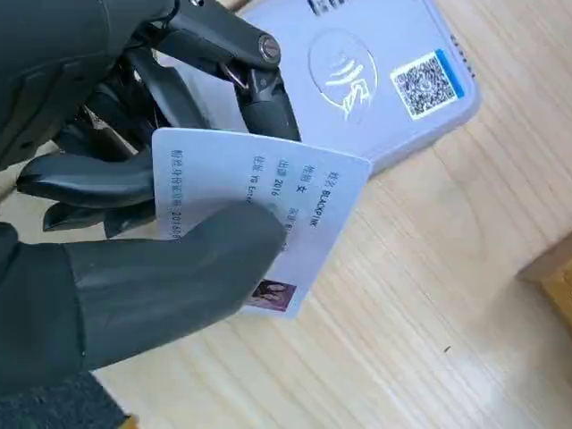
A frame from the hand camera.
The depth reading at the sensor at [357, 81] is 15.2 cm.
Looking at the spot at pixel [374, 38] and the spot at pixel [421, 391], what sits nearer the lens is the spot at pixel [374, 38].
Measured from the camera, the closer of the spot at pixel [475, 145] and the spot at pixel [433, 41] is the spot at pixel [433, 41].
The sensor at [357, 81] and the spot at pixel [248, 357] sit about 12.5 cm from each other.
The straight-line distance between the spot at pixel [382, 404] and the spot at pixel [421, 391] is 2.0 cm.
